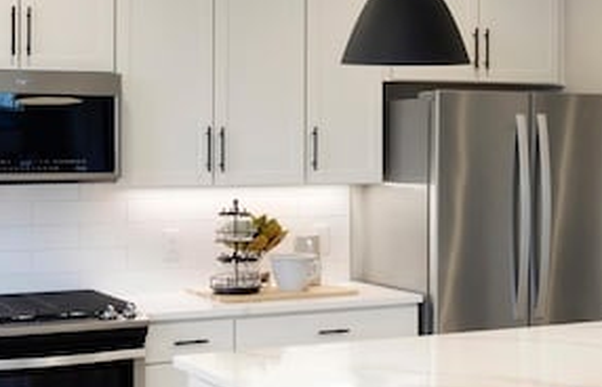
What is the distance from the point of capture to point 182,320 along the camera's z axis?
5.20 metres

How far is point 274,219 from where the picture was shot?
589 cm

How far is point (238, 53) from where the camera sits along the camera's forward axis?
18.2 feet

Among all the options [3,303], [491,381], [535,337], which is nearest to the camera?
[491,381]

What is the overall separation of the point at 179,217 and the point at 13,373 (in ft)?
3.86

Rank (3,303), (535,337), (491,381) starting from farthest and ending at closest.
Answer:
1. (3,303)
2. (535,337)
3. (491,381)

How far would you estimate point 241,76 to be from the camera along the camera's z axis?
5.55 meters

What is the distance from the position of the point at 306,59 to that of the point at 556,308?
1.47 meters

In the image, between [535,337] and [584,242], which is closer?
[535,337]

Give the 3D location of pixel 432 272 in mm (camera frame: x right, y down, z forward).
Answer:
(529, 317, 5556)

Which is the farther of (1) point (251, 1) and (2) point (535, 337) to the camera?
(1) point (251, 1)

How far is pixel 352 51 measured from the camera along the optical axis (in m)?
3.72

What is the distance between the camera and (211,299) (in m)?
5.45

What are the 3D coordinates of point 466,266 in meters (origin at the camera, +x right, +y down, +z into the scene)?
(0.67, 0.29, 5.58)

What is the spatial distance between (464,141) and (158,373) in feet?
5.01

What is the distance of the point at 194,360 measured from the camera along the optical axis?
150 inches

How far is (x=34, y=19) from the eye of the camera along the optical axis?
5.19 meters

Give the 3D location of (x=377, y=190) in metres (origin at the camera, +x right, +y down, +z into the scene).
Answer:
(0.33, -0.01, 5.96)

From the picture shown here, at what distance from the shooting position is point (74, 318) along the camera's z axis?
494 centimetres

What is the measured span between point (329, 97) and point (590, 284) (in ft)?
4.50

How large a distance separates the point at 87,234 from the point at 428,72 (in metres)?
1.58

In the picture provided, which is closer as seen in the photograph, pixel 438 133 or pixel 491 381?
pixel 491 381

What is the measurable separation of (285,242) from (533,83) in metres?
1.34
